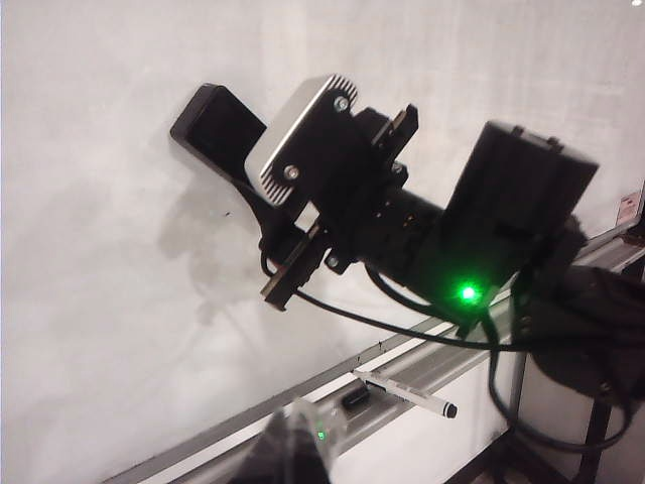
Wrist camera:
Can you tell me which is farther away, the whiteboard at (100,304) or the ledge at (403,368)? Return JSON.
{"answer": "ledge"}
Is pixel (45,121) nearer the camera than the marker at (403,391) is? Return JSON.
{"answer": true}
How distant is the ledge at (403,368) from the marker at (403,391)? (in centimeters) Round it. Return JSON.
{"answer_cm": 8}
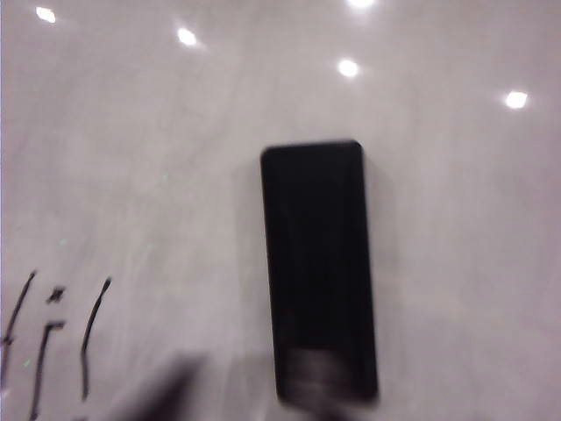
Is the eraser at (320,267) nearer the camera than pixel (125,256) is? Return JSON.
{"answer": true}
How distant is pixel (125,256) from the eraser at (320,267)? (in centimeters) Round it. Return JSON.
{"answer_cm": 12}
